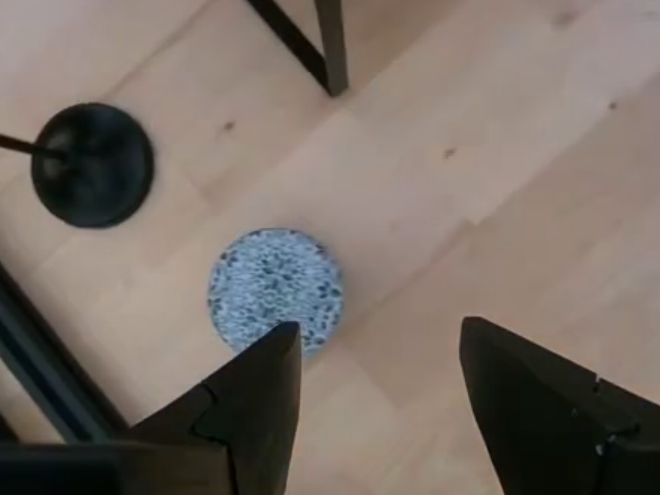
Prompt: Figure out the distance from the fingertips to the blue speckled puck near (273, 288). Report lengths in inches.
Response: Approx. 4.8 in.

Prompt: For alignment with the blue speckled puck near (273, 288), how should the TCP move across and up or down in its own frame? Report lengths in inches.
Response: 1.5 in left, 1.5 in down.

